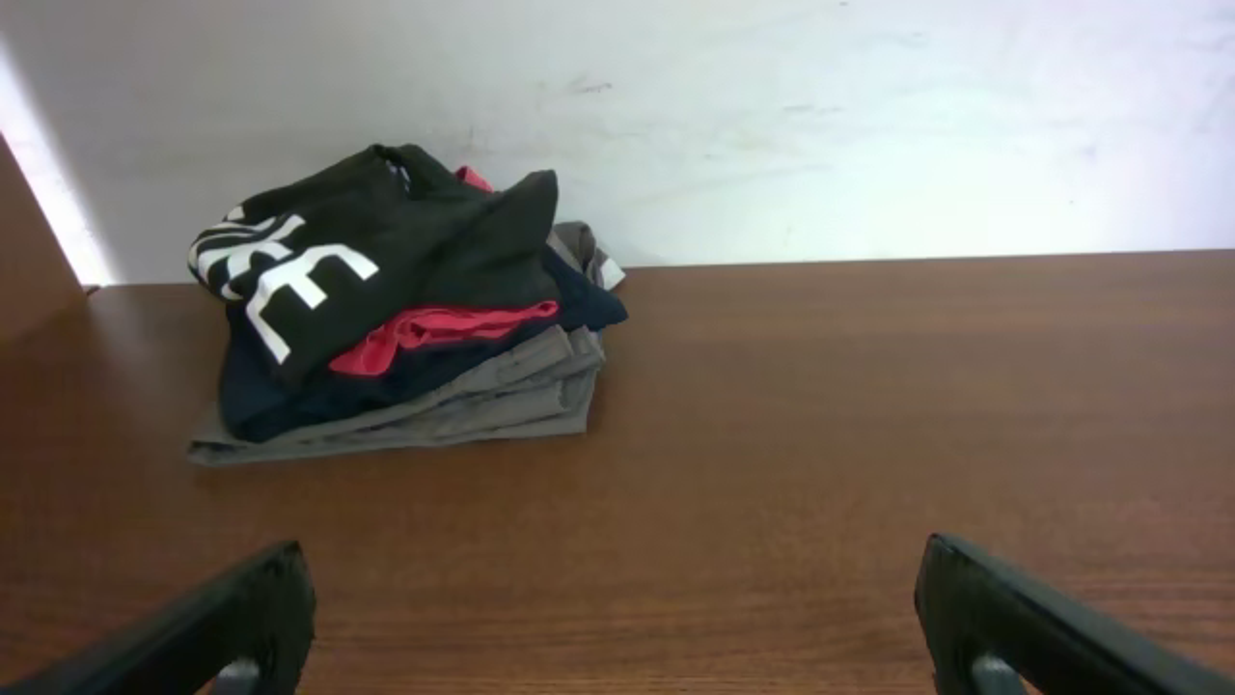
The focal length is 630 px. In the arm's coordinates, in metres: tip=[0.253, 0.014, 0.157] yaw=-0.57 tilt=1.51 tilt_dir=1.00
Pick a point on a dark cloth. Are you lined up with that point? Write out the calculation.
Dark cloth: at (267, 408)
Spot straight below the gripper: below the picture
Error right in the picture ≈ -0.216 m
Error up in the picture ≈ 0.241 m
Picture right, in the arm's axes = (cos(yaw), sin(yaw)) = (cos(-0.57), sin(-0.57)) = (0.842, -0.540)
Picture up, in the arm's axes = (-sin(yaw), cos(yaw)) = (0.540, 0.842)
Move = error right · picture right + error up · picture up = -0.216 · (0.842, -0.540) + 0.241 · (0.540, 0.842) = (-0.052, 0.320) m
Goal = tip + move = (0.253, 0.014) + (-0.052, 0.320) = (0.201, 0.334) m
Length of the move = √((-0.052)² + 0.320²) = 0.324 m
Lined up (within 0.02 m)? 0.324 ≥ 0.02, so no
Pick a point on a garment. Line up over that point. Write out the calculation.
Garment: at (375, 240)
Spot straight below the gripper: below the picture
Error right in the picture ≈ -0.155 m
Error up in the picture ≈ 0.307 m
Picture right, in the arm's axes = (cos(yaw), sin(yaw)) = (cos(-0.57), sin(-0.57)) = (0.842, -0.540)
Picture up, in the arm's axes = (-sin(yaw), cos(yaw)) = (0.540, 0.842)
Move = error right · picture right + error up · picture up = -0.155 · (0.842, -0.540) + 0.307 · (0.540, 0.842) = (0.035, 0.342) m
Goal = tip + move = (0.253, 0.014) + (0.035, 0.342) = (0.288, 0.356) m
Length of the move = √(0.035² + 0.342²) = 0.344 m
Already lined up (within 0.02 m)? 0.344 ≥ 0.02, so no
